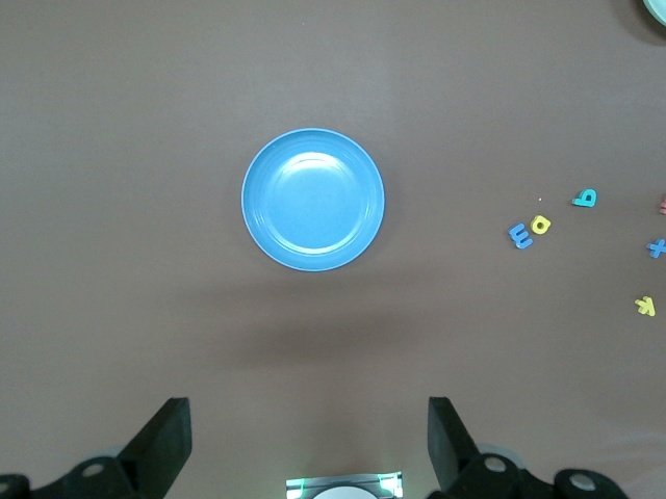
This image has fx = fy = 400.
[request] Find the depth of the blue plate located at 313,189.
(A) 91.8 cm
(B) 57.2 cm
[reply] (B)
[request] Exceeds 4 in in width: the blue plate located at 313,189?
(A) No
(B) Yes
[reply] (B)
